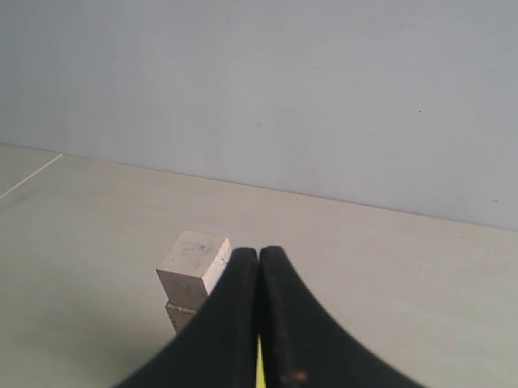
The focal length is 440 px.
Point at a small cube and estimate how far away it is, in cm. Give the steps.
Pixel: (191, 268)
Endpoints: (171, 302), (210, 235)
Size in pixels = sqrt((210 - 171)^2 + (302 - 235)^2) = 78 px
Actual size ≈ 5.7 cm
Depth = focal length * actual size / size in pixels = 440 * 5.7 / 78 = 32.2 cm
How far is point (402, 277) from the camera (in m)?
0.558
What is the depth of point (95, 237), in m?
0.742
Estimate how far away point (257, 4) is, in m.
0.579
